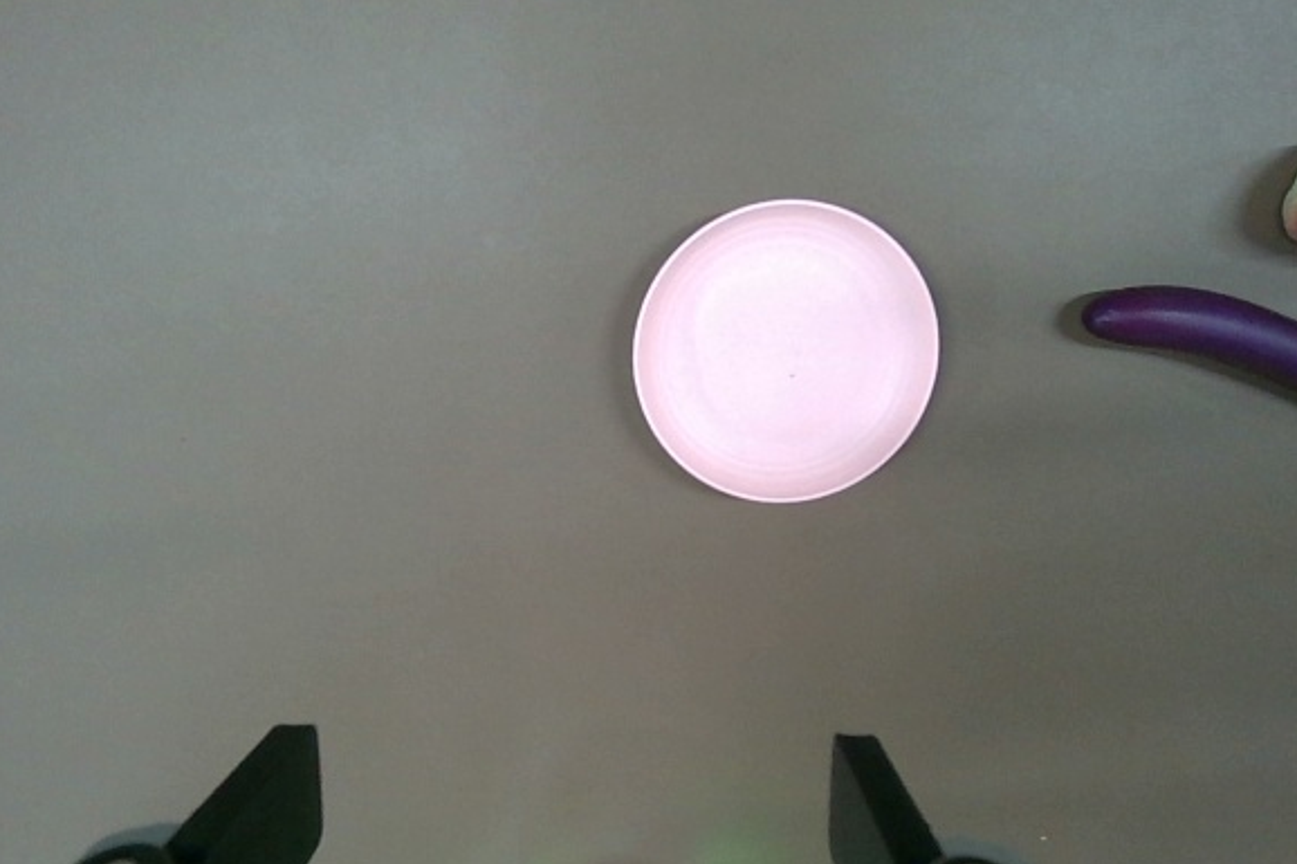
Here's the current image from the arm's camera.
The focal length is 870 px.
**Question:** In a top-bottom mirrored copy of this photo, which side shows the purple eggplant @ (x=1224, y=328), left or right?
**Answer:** right

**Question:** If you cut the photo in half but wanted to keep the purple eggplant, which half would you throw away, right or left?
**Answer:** left

